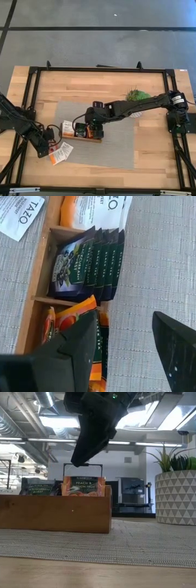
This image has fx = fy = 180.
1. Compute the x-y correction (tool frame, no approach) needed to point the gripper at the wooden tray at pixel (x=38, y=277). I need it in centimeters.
Left by 7.8 centimeters; up by 0.8 centimeters
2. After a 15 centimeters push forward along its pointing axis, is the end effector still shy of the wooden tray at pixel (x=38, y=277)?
Nope
